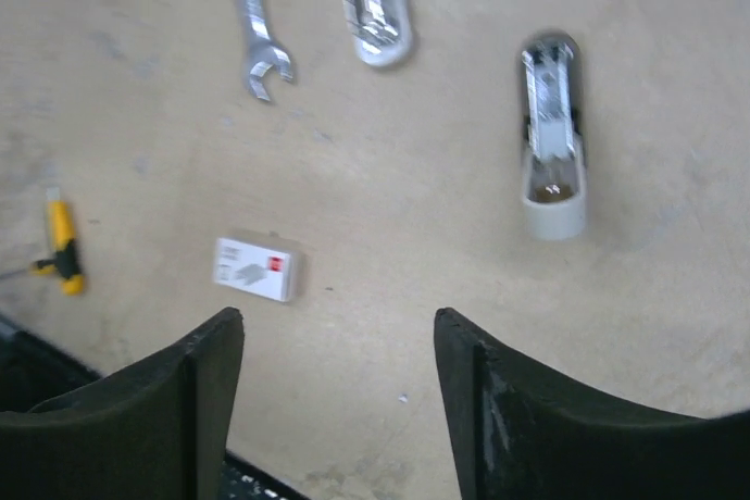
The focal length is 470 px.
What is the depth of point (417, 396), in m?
0.276
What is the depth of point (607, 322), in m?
0.228
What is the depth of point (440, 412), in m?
0.270
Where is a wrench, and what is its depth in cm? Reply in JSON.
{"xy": [265, 54], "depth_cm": 29.0}
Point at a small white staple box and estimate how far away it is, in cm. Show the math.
Position in the image: (252, 269)
Endpoints: (250, 292), (260, 246)
Span in pixels = sqrt((260 - 250)**2 + (292 - 246)**2) = 47 px
Actual span ~ 3.1 cm
Depth = focal length * actual span / span in pixels = 470 * 3.1 / 47 = 31.0 cm
